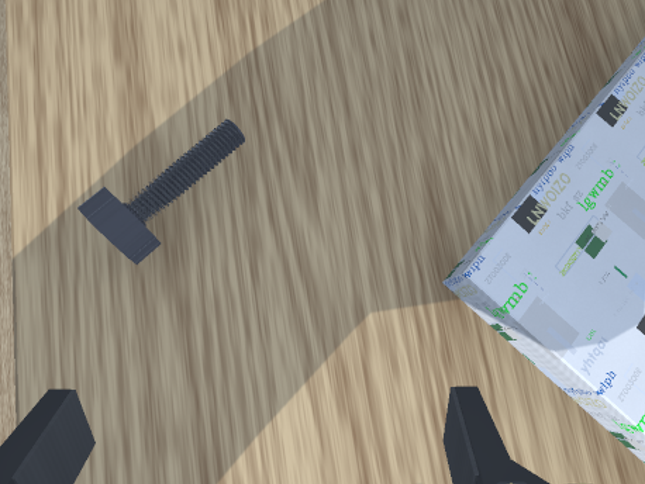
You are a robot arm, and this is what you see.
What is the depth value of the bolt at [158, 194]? approximately 18.1 centimetres
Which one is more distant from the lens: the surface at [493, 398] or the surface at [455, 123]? the surface at [455, 123]
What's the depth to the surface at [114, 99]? approximately 20.8 centimetres
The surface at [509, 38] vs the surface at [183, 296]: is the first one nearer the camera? nope
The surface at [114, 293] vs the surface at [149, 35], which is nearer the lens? the surface at [114, 293]
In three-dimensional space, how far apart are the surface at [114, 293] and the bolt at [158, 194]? approximately 4.3 centimetres
